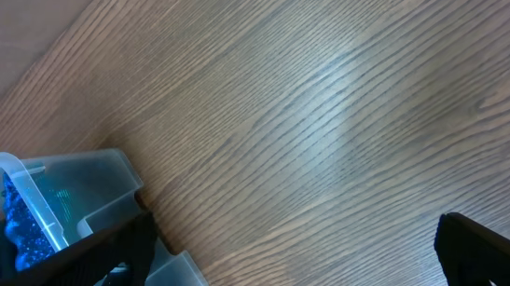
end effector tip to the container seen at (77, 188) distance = 33.9 cm
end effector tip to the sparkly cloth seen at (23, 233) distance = 35.5 cm
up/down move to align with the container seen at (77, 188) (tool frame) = down 13.8 cm
